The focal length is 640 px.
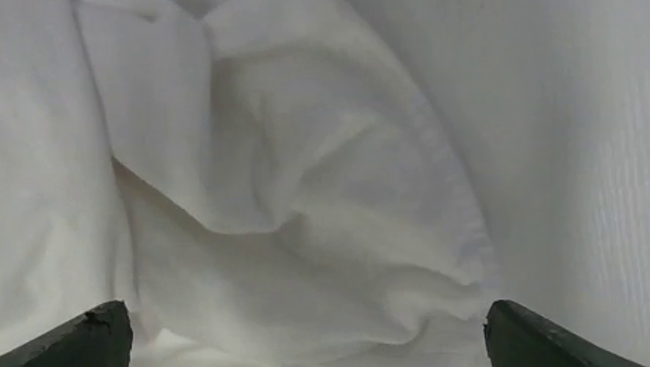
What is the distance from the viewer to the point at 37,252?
7.84 inches

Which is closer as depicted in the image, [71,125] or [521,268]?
[71,125]

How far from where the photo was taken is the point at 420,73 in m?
0.231

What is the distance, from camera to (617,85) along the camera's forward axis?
0.223m

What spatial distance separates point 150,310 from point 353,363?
0.251ft

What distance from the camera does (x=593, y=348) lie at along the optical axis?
0.348 ft

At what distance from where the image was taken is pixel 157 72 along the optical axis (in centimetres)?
20.4

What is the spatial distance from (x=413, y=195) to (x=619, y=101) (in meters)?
0.080

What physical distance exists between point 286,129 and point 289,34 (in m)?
0.032

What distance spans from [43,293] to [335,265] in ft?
0.328

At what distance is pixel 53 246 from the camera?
0.653 ft

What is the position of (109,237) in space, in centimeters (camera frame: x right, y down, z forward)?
(-7.0, 1.8, 19.9)

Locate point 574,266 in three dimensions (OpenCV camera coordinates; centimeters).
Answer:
(9.3, 3.1, 23.3)

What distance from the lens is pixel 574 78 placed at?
0.225m

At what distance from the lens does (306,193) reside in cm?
21.6

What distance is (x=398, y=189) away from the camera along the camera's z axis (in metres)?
0.219

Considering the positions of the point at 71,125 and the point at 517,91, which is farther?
the point at 517,91

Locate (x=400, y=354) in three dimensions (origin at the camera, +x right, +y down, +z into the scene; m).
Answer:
(0.028, 0.064, 0.228)

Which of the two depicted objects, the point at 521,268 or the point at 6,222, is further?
the point at 521,268

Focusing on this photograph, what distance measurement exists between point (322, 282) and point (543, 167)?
0.298 ft

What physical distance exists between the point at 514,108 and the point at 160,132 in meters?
0.125
